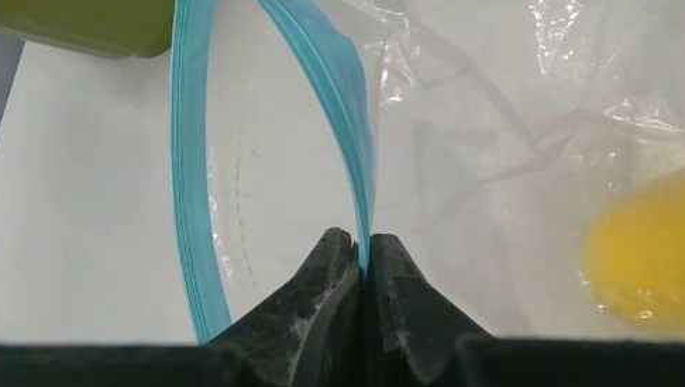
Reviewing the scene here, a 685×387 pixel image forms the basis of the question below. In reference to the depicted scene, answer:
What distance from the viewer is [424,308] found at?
0.309 feet

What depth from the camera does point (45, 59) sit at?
61.5 cm

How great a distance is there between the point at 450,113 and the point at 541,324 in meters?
0.127

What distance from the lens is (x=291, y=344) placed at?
80mm

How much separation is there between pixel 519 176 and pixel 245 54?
22.5cm

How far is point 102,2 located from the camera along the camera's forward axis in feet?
1.445

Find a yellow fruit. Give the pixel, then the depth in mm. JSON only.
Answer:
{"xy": [674, 255], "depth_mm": 271}

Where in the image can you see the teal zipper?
(196, 111)

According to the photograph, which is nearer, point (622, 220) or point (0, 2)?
point (622, 220)

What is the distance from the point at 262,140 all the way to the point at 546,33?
0.203 m

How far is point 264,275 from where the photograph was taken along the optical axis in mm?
416

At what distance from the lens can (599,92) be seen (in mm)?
305

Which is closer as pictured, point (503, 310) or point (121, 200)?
point (503, 310)

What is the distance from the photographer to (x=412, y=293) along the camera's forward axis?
0.101 meters

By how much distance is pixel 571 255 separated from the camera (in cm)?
30.6

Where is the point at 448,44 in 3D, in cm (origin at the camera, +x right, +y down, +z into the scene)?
(6.3, -8.9, 35.4)

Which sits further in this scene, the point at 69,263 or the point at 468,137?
the point at 69,263

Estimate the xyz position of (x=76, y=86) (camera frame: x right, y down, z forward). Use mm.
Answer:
(-249, -101, 578)

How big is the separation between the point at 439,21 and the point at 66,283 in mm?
406
